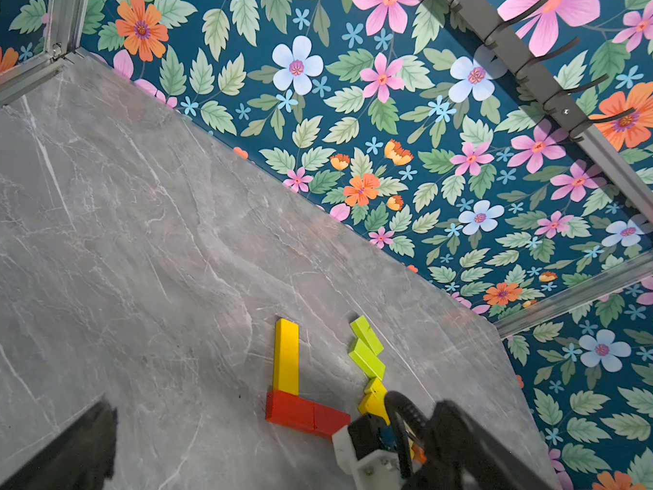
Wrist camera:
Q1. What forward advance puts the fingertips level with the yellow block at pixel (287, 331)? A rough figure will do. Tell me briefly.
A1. Still 27 cm.

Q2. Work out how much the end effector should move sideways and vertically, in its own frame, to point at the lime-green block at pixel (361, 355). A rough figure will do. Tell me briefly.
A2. You'd move 12 cm to the right and 28 cm down.

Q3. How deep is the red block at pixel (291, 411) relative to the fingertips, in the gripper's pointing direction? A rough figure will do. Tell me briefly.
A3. 18 cm ahead.

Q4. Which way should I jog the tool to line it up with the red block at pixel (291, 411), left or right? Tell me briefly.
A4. Looks like right.

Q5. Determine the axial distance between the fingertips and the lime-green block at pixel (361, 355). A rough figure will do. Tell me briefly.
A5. About 29 cm, forward only.

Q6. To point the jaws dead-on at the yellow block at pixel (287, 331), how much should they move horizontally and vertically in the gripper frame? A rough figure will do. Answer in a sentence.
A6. Move the gripper 1 cm to the right and 21 cm down.

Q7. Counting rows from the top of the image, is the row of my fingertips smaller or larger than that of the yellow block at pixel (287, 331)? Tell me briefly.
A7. The row number is larger for the fingertips.

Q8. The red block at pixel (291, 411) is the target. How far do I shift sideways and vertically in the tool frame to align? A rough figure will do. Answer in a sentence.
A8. It's 1 cm to the right and 25 cm down in the gripper's frame.

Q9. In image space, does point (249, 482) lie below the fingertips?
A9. Yes.

